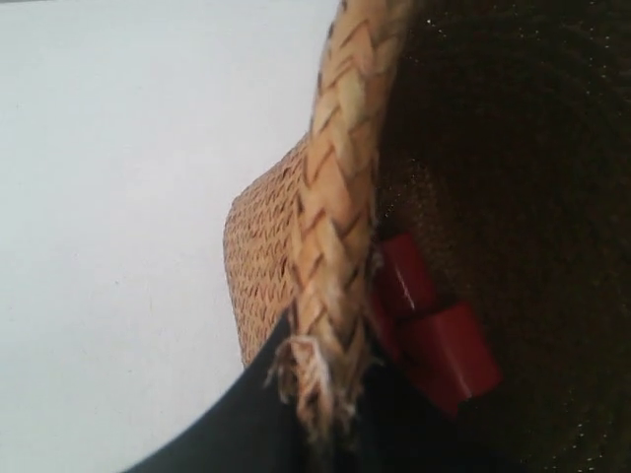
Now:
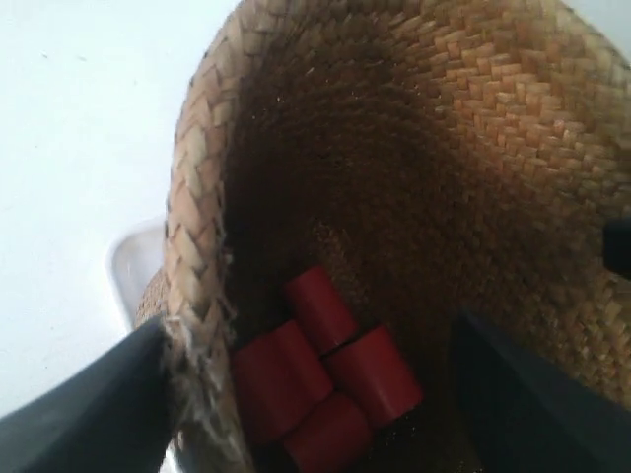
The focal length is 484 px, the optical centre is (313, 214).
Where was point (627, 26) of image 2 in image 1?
out of view
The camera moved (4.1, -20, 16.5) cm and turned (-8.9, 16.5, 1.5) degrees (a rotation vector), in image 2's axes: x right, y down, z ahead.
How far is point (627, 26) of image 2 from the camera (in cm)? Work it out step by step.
In image 1: out of view, so can't triangulate
Depth ~ 56.7 cm
